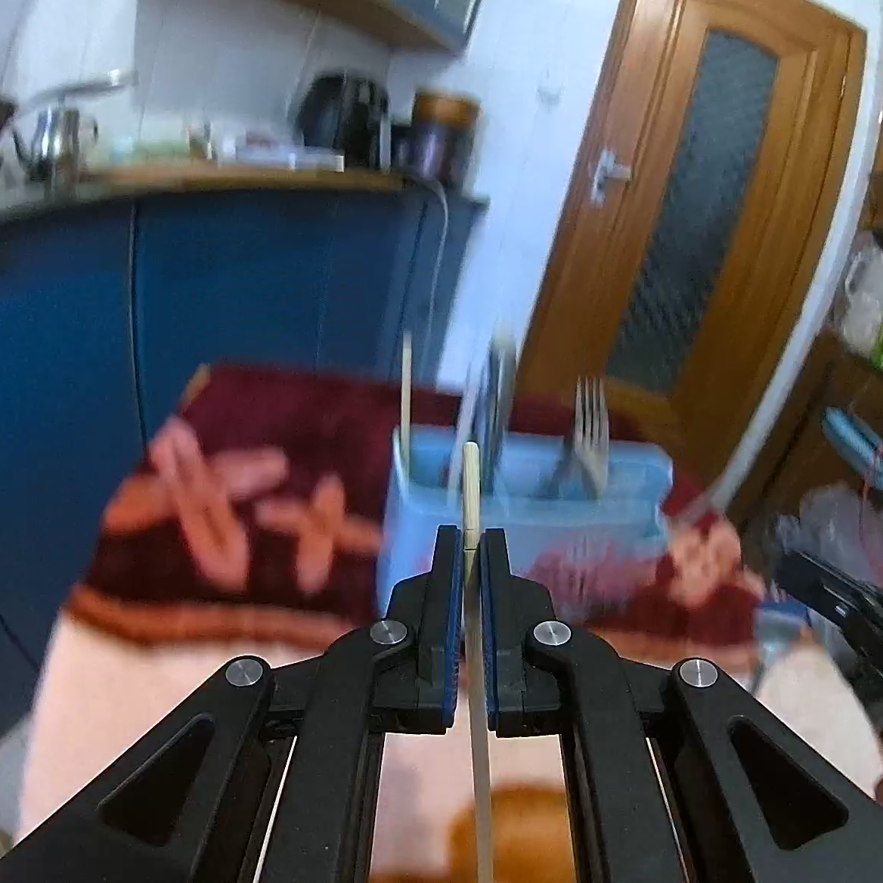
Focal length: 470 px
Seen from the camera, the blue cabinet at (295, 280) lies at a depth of 837 mm.
